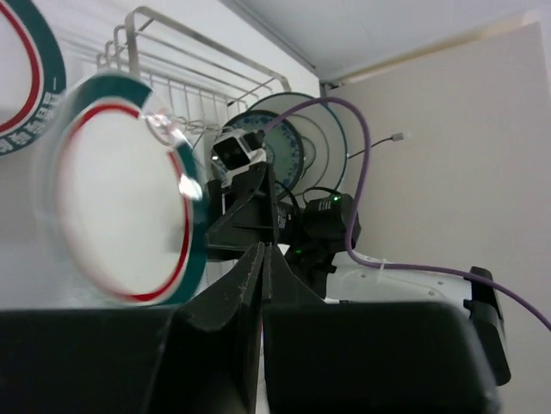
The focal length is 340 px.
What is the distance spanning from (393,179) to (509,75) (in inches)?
16.19

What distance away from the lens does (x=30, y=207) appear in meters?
0.325

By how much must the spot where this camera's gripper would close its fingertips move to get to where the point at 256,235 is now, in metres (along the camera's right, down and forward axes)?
(-0.016, 0.010, 0.204)

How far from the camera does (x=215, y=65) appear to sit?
1.839 ft

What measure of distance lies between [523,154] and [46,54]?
3.452ft

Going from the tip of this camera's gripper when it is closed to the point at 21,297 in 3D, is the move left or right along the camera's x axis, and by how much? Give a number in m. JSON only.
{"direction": "left", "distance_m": 0.232}

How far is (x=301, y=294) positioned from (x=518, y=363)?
113.3 cm

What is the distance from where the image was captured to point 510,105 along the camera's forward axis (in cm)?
90.8

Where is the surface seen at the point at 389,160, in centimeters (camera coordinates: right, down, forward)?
(35.5, -14.9, 107.8)

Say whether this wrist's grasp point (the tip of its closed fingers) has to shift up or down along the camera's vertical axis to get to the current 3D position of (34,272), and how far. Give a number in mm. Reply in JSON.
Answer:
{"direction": "down", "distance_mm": 44}

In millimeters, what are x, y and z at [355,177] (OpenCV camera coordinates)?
(256, -101, 1132)

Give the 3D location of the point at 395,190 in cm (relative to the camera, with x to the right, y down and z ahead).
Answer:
(37.0, -5.5, 106.6)

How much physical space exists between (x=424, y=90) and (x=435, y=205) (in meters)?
0.354

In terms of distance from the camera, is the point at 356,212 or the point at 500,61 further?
the point at 500,61

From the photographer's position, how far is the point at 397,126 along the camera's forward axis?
3.497 ft

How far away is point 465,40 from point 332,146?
0.741 meters

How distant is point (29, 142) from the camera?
0.315 m

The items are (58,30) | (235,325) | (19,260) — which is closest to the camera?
(235,325)

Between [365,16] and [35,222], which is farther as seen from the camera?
[365,16]

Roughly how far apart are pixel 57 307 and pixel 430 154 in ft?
3.260

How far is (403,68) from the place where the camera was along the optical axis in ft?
3.460

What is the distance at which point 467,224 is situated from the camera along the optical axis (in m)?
0.959

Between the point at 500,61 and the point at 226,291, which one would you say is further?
the point at 500,61

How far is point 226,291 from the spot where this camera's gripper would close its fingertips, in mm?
60

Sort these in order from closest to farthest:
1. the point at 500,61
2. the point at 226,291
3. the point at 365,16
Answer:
the point at 226,291 → the point at 365,16 → the point at 500,61

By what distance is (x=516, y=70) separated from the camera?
2.946ft

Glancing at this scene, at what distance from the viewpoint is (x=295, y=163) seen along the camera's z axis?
1.707 feet
